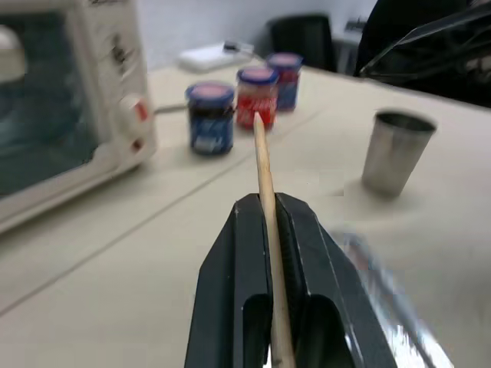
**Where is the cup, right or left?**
right

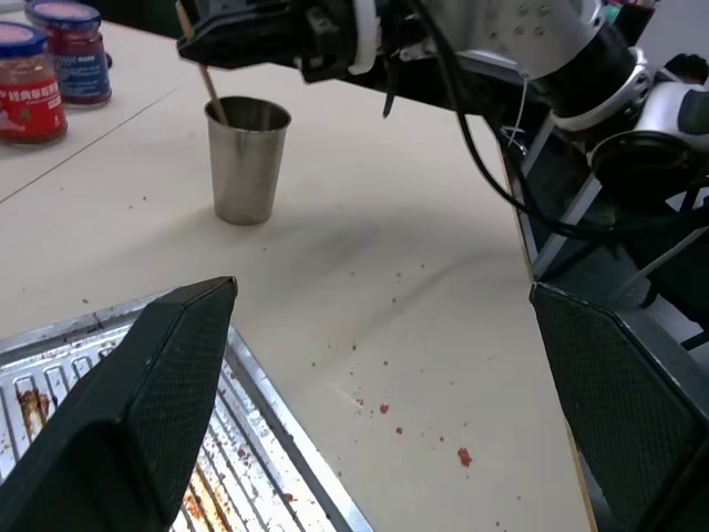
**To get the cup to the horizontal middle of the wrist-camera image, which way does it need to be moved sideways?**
right

